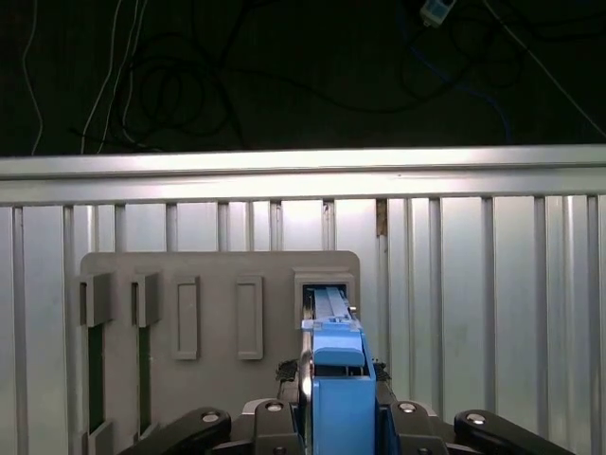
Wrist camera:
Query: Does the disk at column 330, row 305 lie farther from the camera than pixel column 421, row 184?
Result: No
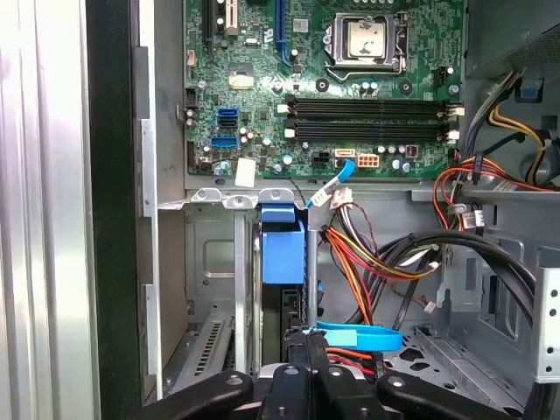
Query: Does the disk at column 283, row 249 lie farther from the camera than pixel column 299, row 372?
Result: Yes
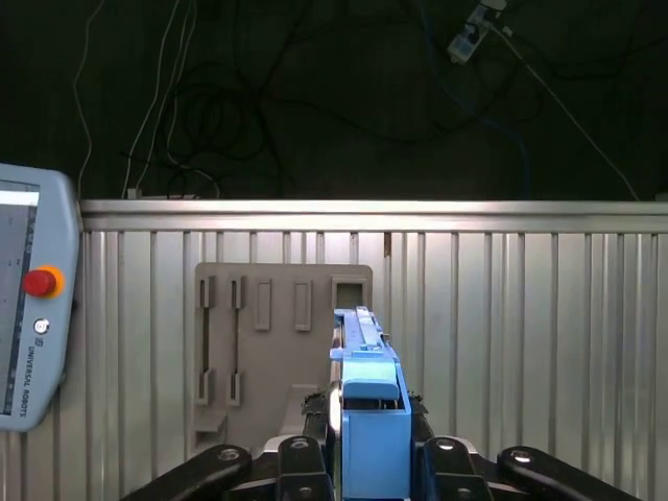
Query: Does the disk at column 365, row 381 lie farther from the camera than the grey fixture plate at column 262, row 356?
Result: No
